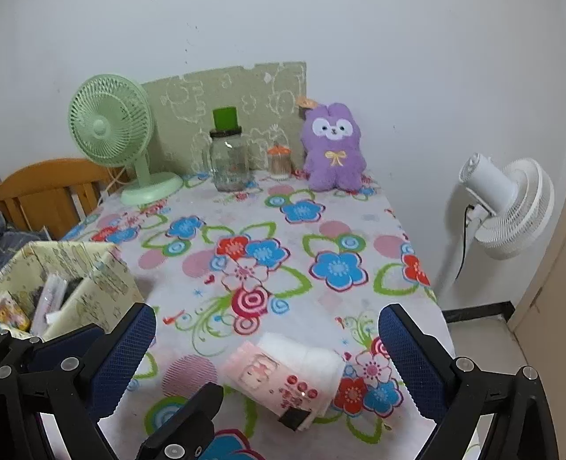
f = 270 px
From the camera, how far is the spot at pixel (294, 132) in mm? Roughly is fine. Number only.
670
From the camera, how far is the spot at pixel (242, 107) in mm? Roughly is fine. Number only.
641
From the camera, how far is the spot at pixel (159, 395) in mm? Roughly is fine. Number only.
212
From the camera, how far is the spot at pixel (264, 349) in mm? Roughly is fine. Number only.
238
From the camera, how far is the spot at pixel (120, 94) in mm? Roughly is fine. Number only.
421
From the camera, how far is the spot at pixel (415, 191) in mm? Roughly is fine. Number only.
729
Tell me the distance from the viewpoint to the spot at pixel (374, 194). (in mm) Roughly is fine. Number only.
564
Find the real distance, not the image one, between the spot at pixel (374, 194) and the spot at pixel (159, 395). (in mm) Roughly is fine. Number only.
532
